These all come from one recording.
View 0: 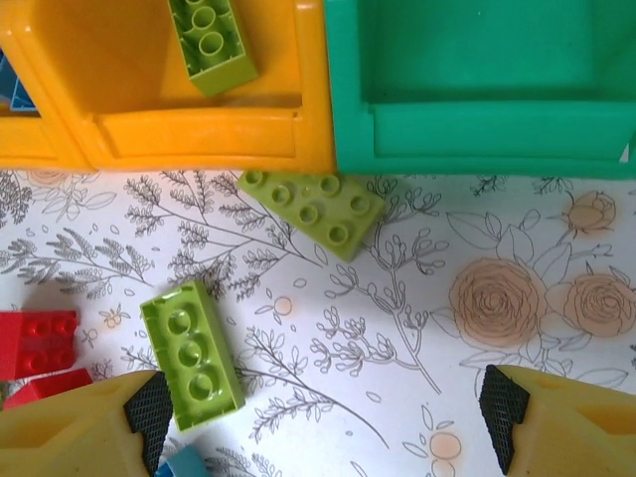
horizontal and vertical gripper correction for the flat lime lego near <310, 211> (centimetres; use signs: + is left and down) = [1, -1]
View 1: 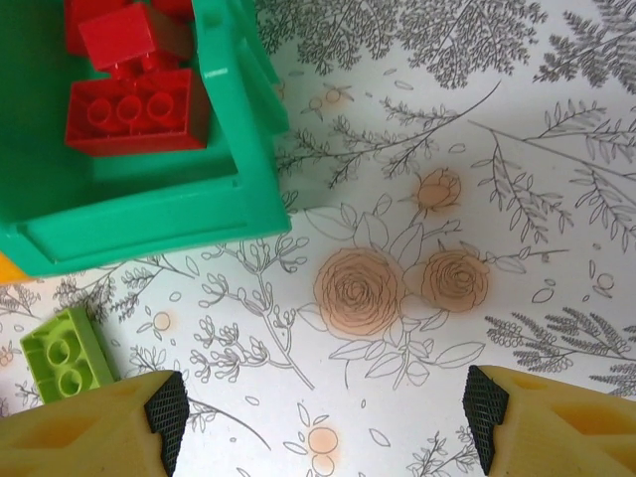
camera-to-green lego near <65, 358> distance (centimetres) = 19
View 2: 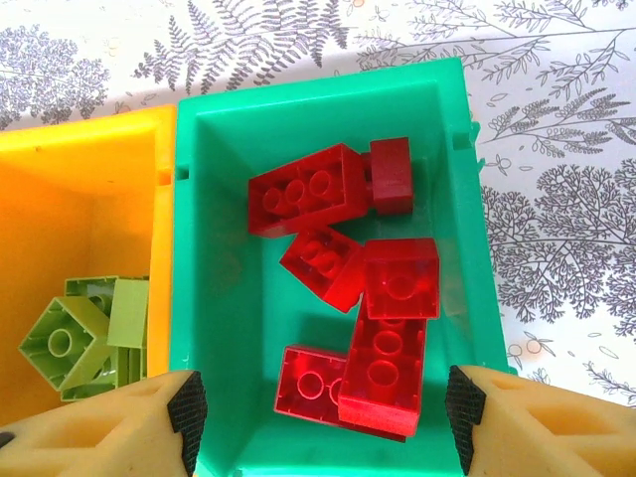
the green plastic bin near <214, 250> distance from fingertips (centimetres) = 9
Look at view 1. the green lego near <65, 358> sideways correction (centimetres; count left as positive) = 13
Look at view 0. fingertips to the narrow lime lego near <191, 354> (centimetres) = 12
